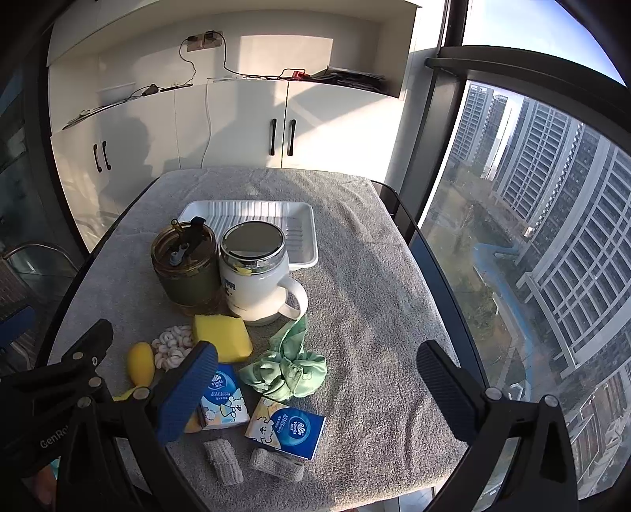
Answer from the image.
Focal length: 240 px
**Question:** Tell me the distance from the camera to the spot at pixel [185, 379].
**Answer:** around 0.075m

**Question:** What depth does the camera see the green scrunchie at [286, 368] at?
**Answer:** around 0.239m

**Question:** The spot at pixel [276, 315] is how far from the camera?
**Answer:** around 0.320m

